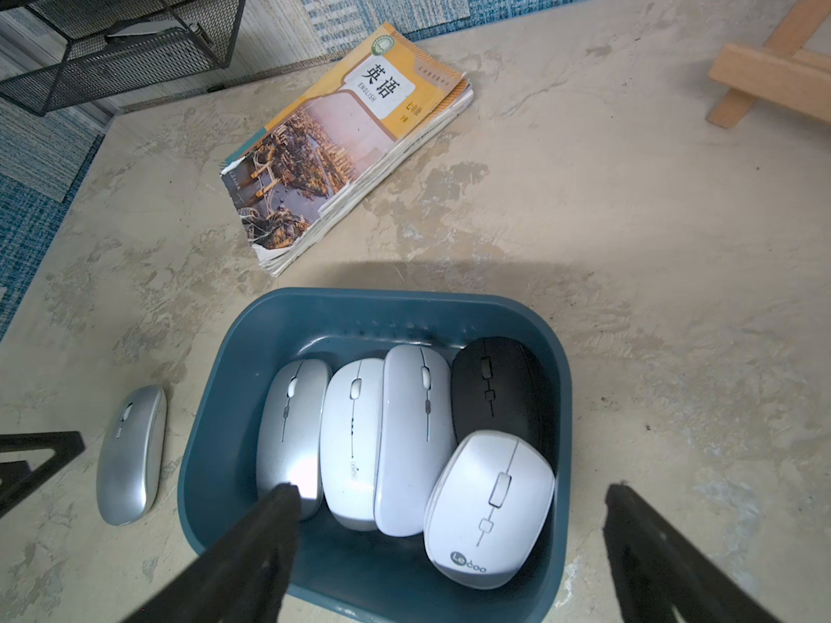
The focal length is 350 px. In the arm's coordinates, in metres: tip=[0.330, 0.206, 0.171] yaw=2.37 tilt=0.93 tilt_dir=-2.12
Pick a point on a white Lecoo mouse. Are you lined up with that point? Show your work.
White Lecoo mouse: pixel (490, 508)
Where the gripper would land if lowered straight down: (505, 496)
Error right in the image ≈ -0.008 m
Error up in the image ≈ -0.005 m
Image right, in the arm's axes = (cos(yaw), sin(yaw)) = (cos(2.37), sin(2.37)) = (-0.717, 0.697)
Image up, in the arm's axes = (-sin(yaw), cos(yaw)) = (-0.697, -0.717)
Move = error right · image right + error up · image up = -0.008 · (-0.717, 0.697) + (-0.005) · (-0.697, -0.717) = (0.009, -0.002) m
Target = tip + move = (0.330, 0.206) + (0.009, -0.002) = (0.339, 0.204) m
Distance to move = √(0.009² + (-0.002)²) = 0.009 m
Lined up (within 0.02 m)? 0.009 < 0.02, so yes
